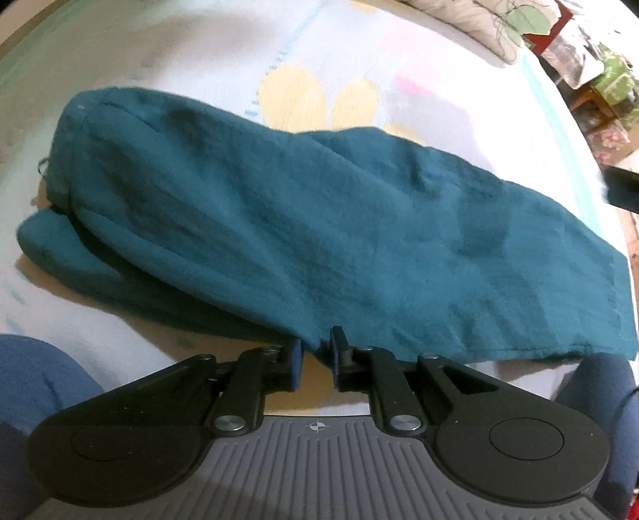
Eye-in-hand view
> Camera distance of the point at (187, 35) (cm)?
Around 27.4 cm.
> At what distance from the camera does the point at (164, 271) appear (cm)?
14.9 cm from the camera.
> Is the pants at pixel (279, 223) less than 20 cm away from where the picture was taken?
Yes
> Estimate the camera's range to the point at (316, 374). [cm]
20.5 cm from the camera.
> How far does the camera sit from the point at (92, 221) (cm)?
14.6 cm.
